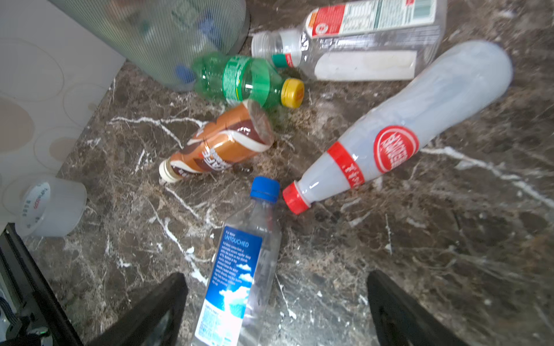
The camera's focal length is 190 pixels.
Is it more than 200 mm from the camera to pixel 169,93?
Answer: Yes.
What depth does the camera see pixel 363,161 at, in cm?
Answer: 17.0 cm.
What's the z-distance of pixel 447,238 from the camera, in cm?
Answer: 17.0 cm.
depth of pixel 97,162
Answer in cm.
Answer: 37.7 cm.
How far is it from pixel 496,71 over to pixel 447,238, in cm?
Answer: 12.9 cm.
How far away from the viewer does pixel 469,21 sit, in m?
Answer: 0.217 m.
